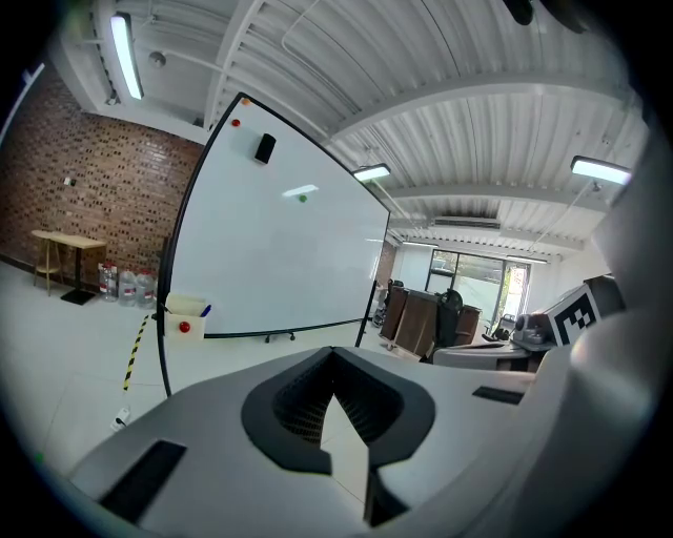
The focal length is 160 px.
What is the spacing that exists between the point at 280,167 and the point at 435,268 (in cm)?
542.1

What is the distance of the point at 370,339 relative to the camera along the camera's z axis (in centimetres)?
292.3

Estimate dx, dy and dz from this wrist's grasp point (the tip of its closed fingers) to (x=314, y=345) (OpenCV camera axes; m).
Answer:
(-0.313, 1.156, 2.153)

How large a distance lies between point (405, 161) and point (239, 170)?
2649 millimetres

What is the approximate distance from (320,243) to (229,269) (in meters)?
0.435

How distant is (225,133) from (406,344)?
3085 mm

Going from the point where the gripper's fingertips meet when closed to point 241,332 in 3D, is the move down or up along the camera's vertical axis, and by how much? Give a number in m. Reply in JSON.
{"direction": "down", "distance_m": 0.219}

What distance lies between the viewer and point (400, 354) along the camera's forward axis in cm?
247.2

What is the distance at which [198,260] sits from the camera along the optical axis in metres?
0.427

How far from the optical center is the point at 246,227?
0.529m

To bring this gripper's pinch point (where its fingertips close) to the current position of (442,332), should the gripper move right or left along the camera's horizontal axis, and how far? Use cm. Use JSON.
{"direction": "right", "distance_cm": 108.0}

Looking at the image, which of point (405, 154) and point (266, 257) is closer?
point (266, 257)

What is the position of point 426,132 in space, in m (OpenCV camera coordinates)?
(1.164, -1.701, 1.505)

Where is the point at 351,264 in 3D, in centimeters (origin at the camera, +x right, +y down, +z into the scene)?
(10.7, -1.1, 101.6)

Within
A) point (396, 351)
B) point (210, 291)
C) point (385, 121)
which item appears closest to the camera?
point (210, 291)

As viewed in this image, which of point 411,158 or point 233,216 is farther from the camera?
point 411,158

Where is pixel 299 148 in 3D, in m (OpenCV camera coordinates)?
(-0.161, -0.528, 0.611)

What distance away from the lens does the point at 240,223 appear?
20.11 inches

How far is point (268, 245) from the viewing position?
605mm

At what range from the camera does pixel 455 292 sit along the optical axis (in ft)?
4.325

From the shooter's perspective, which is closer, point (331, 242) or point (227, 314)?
point (227, 314)

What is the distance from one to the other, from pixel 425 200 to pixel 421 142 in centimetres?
172.6

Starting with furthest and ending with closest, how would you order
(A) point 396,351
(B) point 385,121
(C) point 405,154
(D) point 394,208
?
(D) point 394,208 > (A) point 396,351 > (C) point 405,154 > (B) point 385,121

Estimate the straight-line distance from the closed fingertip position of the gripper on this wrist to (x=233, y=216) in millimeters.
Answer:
571

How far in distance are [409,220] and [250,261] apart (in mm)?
4481

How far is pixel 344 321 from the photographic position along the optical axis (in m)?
1.070

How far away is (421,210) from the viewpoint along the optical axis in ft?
12.186
